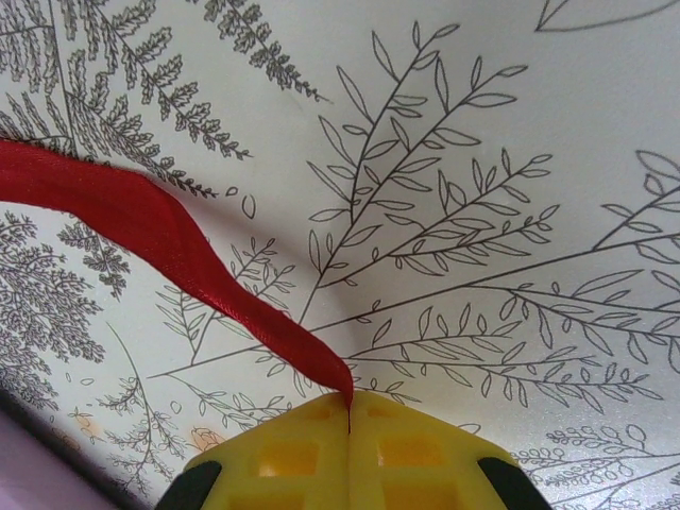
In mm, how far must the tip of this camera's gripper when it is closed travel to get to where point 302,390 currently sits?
17

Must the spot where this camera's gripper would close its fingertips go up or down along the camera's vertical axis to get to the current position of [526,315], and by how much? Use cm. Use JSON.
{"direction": "up", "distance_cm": 2.5}

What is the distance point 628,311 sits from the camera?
6.6 centimetres

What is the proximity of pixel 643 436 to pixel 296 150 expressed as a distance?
8.4 centimetres

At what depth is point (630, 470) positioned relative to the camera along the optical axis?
0.083 meters

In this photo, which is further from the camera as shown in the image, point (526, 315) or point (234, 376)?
point (234, 376)

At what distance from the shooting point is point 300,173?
7.3cm

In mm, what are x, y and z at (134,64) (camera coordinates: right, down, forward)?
(-37, -34, 73)

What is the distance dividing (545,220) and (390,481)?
0.045 m

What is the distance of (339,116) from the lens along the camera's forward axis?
6.5 cm

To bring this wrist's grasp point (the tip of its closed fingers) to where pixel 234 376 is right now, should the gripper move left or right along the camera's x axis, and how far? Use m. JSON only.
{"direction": "left", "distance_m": 0.031}

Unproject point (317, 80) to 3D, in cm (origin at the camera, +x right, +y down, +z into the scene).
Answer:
(-0.4, -2.7, 6.4)

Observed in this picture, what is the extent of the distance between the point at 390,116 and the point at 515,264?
0.104 feet

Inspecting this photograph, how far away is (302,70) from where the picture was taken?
6.4 cm

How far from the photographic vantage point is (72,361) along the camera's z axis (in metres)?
0.142

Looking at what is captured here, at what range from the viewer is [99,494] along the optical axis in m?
0.204

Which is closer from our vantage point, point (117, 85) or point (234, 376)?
point (117, 85)

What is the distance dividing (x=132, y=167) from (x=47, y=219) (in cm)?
3.8

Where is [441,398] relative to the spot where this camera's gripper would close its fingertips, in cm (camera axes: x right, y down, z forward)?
(2.0, -0.4, -0.3)

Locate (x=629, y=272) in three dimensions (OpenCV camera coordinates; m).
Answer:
(0.044, 0.003, 0.063)

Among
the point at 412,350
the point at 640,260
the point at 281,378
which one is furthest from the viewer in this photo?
the point at 281,378

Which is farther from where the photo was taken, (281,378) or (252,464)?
(281,378)

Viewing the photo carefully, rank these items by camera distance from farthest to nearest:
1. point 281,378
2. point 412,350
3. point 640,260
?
point 281,378 → point 412,350 → point 640,260

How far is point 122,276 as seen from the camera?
10.7cm

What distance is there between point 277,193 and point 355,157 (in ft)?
0.057

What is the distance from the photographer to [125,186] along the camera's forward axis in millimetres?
87

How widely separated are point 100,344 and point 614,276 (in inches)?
5.42
